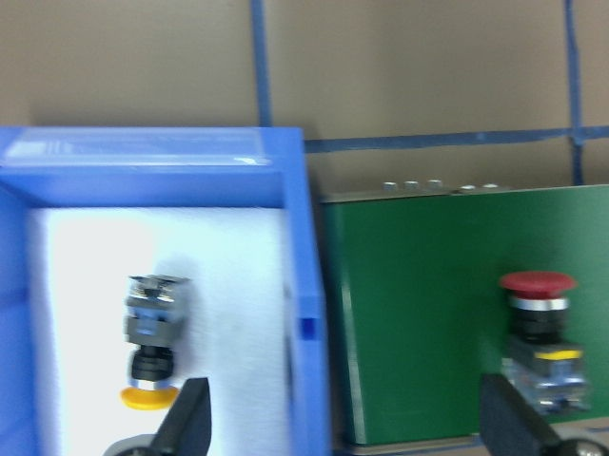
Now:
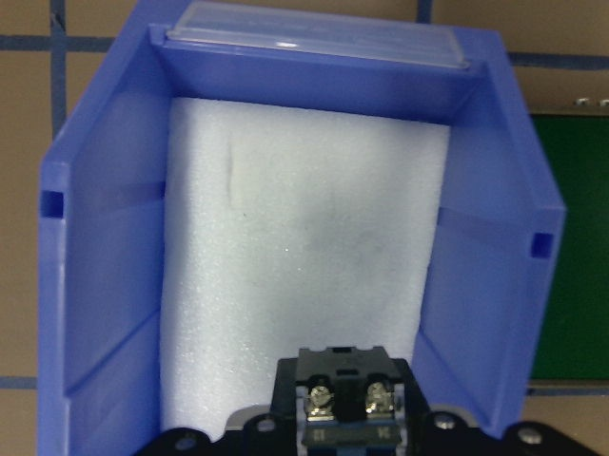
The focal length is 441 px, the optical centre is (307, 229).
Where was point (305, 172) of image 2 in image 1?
[156, 264]
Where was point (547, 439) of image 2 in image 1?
on the gripper
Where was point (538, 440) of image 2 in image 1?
on the gripper
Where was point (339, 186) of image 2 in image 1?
[189, 273]
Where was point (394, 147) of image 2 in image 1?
[236, 232]
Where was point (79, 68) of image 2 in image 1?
out of view
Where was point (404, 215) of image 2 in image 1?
[254, 292]
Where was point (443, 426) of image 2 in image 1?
on the gripper
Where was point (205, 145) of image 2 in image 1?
[57, 250]
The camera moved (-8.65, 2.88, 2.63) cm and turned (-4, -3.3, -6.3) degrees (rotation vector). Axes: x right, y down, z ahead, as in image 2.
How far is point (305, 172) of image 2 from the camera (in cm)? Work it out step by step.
Match in image 1: (156, 264)
Lens distortion: small
Without the rotation = (156, 264) rotated by (4, 3.3, 6.3) degrees = (183, 218)
Shift in x = 183 - 305 = -122 px
Pixels from centre = 183 - 307 = -124 px
Depth = (focal length * move right - pixels from centre * move ahead) / shift = (441 * (-8.65) - (-124) * 2.63) / (-122) = (-3814.65 - (-326.12)) / (-122) = -3488.53 / (-122) = 28.6 cm
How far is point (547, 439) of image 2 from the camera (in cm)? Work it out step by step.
Match in image 1: it moves with the camera, so can't triangulate
Estimated depth ~ 10.2 cm
